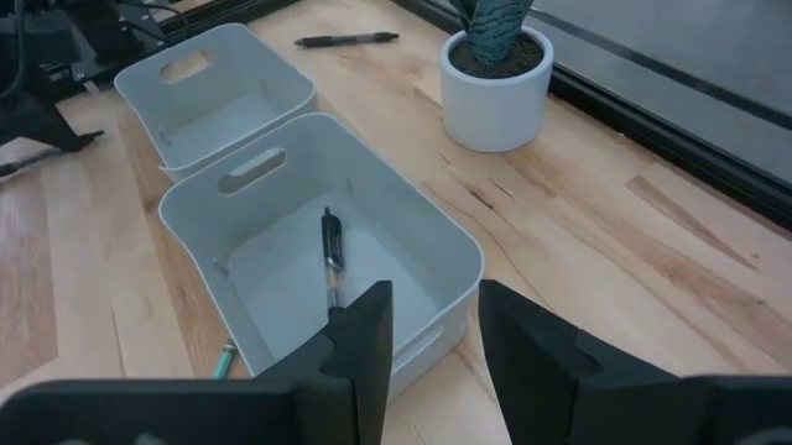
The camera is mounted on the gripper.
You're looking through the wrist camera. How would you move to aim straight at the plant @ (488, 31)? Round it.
Right 6 centimeters and up 9 centimeters.

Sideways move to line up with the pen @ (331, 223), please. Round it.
Left 6 centimeters.

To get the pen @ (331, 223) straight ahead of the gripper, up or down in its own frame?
Down.

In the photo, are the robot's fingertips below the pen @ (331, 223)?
Yes.

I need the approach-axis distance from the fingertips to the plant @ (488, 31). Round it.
24 centimeters.

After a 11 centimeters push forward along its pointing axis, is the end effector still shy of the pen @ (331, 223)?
Yes.

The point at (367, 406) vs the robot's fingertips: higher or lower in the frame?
Lower.

